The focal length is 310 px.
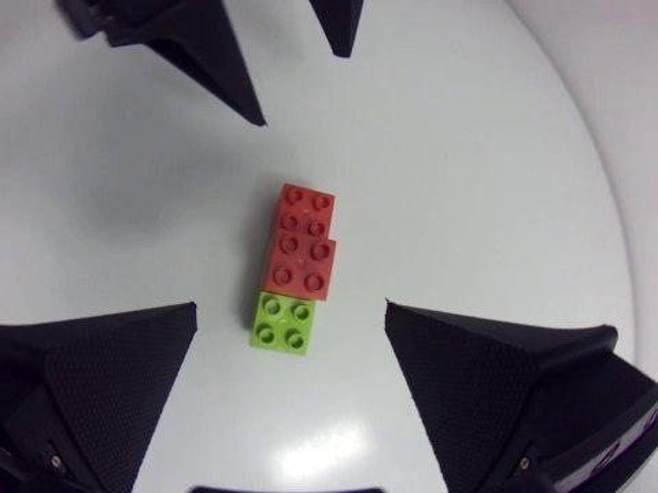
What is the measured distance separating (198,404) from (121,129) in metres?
0.20

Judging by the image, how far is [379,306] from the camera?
0.21 meters

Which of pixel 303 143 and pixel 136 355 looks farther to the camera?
pixel 303 143

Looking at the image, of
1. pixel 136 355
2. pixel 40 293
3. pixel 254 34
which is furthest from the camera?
pixel 254 34

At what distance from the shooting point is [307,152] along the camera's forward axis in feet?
0.70

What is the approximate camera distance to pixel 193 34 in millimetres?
75

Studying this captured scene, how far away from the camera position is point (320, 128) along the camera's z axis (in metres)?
0.22

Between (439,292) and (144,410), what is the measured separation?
0.690ft

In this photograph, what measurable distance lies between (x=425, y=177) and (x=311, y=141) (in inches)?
3.79

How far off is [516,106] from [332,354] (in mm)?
352

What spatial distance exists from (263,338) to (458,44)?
37.9 cm

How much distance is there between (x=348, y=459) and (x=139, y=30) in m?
0.26

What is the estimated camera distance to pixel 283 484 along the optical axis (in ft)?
0.56

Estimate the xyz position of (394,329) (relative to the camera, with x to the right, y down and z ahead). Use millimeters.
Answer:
(24, 30, 109)

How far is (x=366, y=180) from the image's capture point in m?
0.22

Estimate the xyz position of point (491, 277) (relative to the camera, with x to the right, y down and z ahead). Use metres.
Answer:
(0.143, 0.028, 0.247)

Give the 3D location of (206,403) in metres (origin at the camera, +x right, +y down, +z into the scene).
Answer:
(-0.074, 0.100, 0.168)

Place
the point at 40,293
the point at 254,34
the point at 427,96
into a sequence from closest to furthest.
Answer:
the point at 40,293
the point at 254,34
the point at 427,96

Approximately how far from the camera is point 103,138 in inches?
6.77

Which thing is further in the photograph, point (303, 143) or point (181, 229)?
point (303, 143)

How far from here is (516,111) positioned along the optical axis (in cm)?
30.6

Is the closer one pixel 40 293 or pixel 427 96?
pixel 40 293

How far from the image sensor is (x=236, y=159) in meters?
0.20
